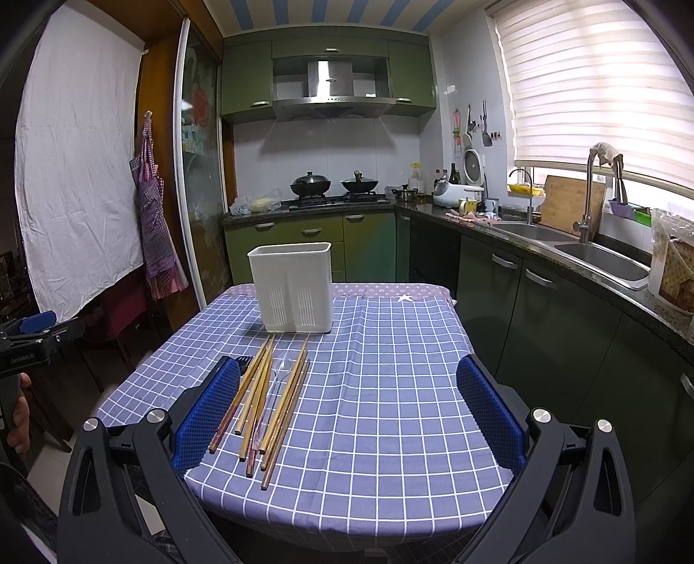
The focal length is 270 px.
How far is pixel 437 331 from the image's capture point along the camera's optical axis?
476mm

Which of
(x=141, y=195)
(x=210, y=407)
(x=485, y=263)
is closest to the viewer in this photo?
(x=210, y=407)

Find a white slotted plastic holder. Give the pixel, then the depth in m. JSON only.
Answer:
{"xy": [294, 287], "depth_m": 0.463}

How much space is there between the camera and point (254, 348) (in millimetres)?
458

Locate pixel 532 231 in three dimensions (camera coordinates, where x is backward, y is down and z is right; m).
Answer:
(-0.926, -0.236, 0.811)

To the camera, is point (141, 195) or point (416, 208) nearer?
point (141, 195)

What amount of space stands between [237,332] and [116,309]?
112.8 centimetres

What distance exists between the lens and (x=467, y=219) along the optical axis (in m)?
1.15

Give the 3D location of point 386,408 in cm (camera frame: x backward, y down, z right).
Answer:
(-31.7, 15.8, 5.4)

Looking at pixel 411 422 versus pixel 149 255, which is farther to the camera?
pixel 149 255

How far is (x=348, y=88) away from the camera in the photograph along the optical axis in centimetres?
172.7

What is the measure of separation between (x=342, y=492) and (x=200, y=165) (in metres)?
1.79

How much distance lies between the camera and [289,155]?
2148mm

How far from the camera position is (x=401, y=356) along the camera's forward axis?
16.36 inches

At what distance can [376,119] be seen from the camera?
2127 millimetres

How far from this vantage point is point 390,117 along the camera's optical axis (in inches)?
84.11

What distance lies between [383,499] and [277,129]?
8.301ft

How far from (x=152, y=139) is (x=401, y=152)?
2.09 meters
